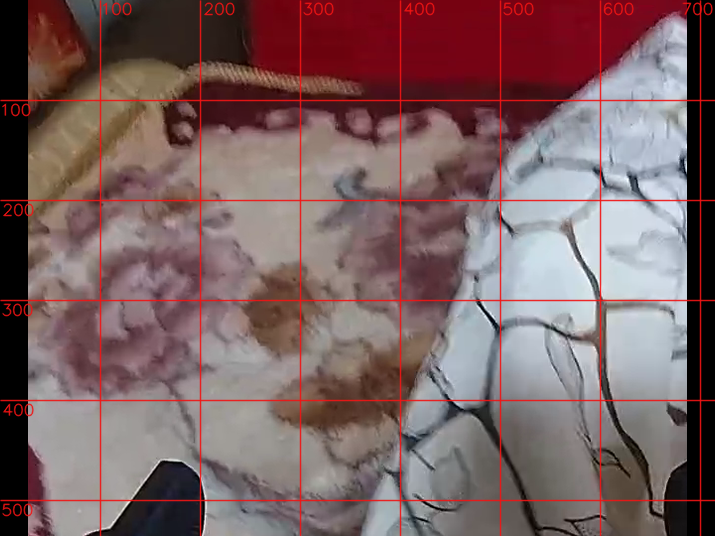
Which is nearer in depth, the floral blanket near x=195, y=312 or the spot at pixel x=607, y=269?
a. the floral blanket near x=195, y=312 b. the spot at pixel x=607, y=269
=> b
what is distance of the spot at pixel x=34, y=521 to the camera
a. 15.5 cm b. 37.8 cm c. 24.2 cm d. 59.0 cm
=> c
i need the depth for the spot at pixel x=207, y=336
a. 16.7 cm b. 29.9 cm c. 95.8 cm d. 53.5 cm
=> b
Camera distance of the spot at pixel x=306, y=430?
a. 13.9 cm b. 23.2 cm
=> b
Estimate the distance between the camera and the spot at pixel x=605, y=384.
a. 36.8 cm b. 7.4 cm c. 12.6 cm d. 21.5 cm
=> c
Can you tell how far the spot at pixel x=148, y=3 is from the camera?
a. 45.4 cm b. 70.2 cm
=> b
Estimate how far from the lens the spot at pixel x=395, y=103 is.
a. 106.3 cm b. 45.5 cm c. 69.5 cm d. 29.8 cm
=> b
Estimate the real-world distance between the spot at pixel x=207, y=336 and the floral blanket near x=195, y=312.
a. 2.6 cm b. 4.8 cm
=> a
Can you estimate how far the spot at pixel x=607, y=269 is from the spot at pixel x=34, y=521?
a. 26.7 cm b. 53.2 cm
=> a
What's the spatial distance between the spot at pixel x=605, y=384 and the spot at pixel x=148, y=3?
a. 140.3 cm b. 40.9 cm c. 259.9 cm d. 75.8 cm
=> d
